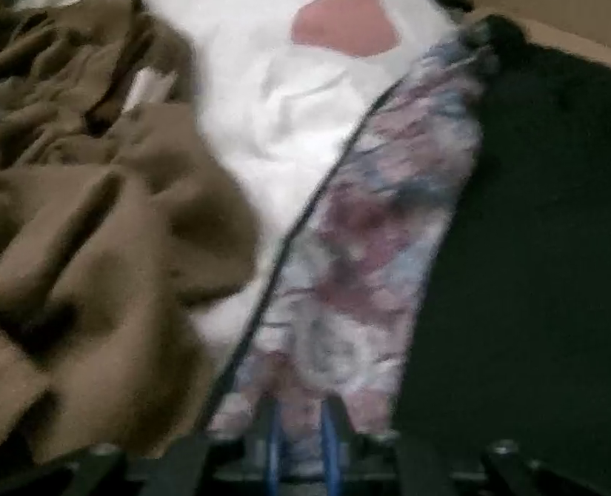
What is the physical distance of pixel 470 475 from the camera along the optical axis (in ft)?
0.285

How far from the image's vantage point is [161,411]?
16.1 cm

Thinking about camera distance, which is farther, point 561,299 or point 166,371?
point 561,299

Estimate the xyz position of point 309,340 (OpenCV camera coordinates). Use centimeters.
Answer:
(0.1, 3.3, 19.4)

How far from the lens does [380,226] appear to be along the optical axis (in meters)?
0.234

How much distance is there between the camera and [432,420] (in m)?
0.182

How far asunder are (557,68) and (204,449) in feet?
1.084

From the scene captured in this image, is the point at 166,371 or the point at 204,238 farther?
the point at 204,238

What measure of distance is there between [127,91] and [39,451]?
18.2 cm

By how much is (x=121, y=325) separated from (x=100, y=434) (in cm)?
3.4

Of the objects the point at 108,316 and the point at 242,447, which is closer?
the point at 242,447

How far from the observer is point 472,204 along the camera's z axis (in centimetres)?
25.0

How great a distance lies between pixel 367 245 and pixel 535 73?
0.581 ft

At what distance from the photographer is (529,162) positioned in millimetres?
263

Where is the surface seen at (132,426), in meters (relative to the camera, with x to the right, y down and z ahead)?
(-0.053, 0.054, 0.153)

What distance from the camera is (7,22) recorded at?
0.265m

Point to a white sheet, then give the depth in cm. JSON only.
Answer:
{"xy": [301, 107], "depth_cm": 28.5}

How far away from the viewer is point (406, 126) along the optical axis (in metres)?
0.251
